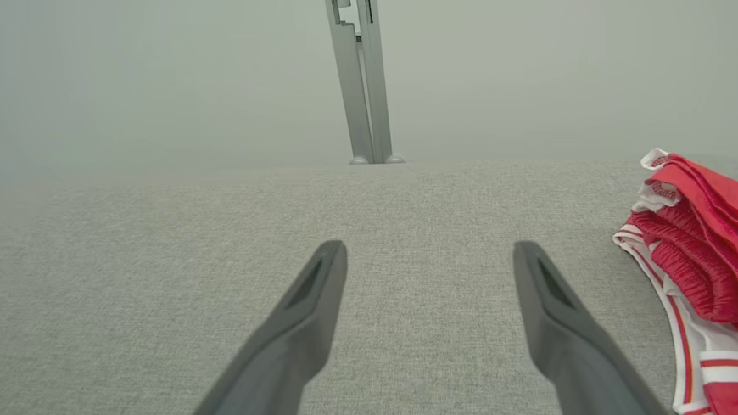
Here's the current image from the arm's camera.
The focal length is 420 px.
| the point at [103, 200] or the point at [286, 314] farther away | the point at [103, 200] |
| closer to camera (the point at [259, 187] vs the point at [618, 108]) | the point at [259, 187] |
| deeper of the point at [490, 363] and the point at [78, 266] | the point at [78, 266] |
| range to the point at [671, 395] | 20 cm |
| measured distance the point at [78, 266] to the point at [103, 200] | 13 cm |
